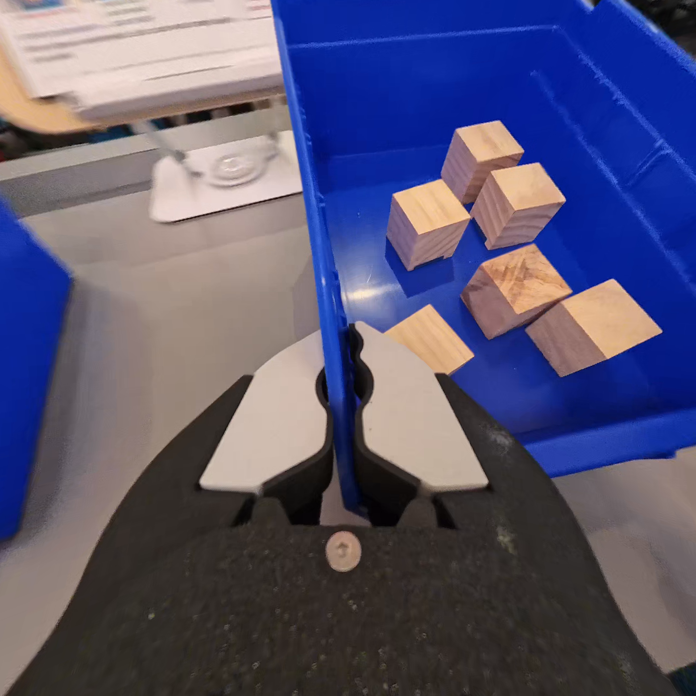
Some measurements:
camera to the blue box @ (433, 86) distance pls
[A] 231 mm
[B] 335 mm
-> A
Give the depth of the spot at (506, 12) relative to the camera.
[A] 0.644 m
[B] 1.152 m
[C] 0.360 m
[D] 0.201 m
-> D
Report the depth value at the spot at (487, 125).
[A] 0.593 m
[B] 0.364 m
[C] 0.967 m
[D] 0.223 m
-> D
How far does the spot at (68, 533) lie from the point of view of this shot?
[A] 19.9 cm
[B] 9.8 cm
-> A
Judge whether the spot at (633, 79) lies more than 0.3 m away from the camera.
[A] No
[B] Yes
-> A
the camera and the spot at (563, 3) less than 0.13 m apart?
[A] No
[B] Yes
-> A
